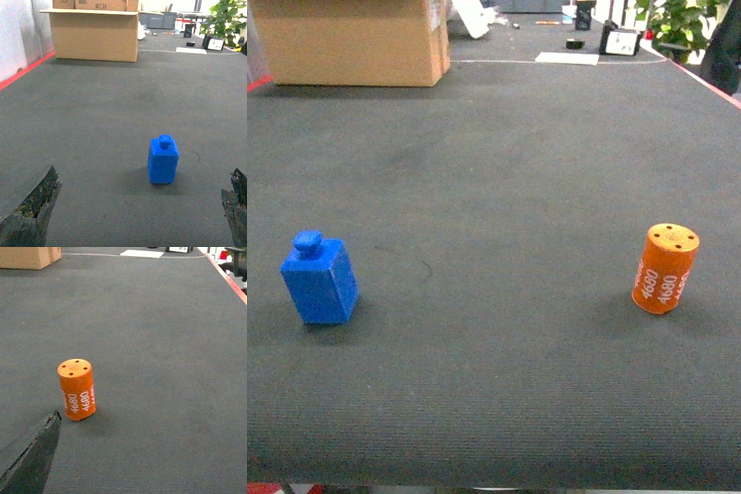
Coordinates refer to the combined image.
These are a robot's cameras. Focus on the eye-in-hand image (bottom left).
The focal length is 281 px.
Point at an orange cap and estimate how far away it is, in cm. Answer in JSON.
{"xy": [77, 389], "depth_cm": 37.7}
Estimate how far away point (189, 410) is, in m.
0.434
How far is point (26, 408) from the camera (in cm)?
43.0
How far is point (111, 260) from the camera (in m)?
1.355
